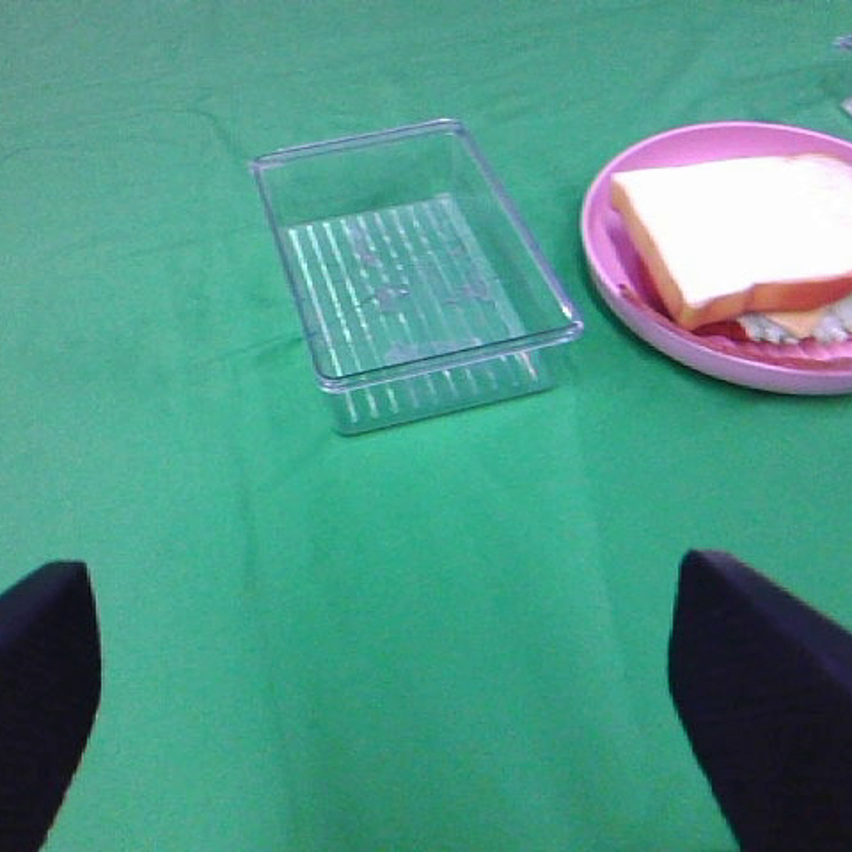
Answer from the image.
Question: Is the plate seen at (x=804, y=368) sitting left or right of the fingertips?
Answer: right

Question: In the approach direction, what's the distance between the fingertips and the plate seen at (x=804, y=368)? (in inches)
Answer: 11.9in

